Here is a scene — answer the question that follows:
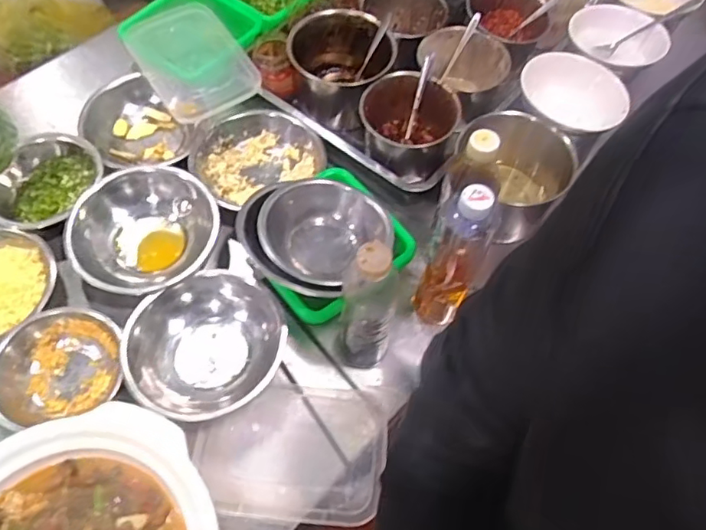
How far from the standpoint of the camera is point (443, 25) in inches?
35.95

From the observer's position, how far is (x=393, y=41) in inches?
32.77

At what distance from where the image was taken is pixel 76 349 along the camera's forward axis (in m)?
0.688

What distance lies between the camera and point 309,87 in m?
0.887

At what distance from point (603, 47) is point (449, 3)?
267mm

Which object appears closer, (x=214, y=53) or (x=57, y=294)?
(x=57, y=294)

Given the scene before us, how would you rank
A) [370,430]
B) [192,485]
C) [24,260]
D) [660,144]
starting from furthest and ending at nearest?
[24,260], [370,430], [192,485], [660,144]

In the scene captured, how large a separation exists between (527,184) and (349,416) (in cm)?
44.0

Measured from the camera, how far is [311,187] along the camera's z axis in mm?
735

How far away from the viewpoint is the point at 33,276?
718mm

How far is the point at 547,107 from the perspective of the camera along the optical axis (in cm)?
76.7

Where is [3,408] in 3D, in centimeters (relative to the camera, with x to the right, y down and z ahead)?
(-38.4, 15.8, 61.8)

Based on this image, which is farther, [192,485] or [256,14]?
[256,14]

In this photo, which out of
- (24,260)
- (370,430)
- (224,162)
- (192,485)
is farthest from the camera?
(224,162)

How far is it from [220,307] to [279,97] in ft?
1.175

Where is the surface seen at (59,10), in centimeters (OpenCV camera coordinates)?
(-107.6, -93.3, 206.0)

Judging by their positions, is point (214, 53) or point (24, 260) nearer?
point (24, 260)

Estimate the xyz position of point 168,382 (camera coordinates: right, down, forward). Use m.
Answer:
(-0.211, 0.134, 0.641)

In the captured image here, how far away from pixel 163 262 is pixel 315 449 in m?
0.328

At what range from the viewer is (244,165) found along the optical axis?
0.846 m

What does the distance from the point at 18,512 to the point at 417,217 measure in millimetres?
612

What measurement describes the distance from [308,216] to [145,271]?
0.757 feet

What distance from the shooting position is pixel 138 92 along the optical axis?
2.816 ft
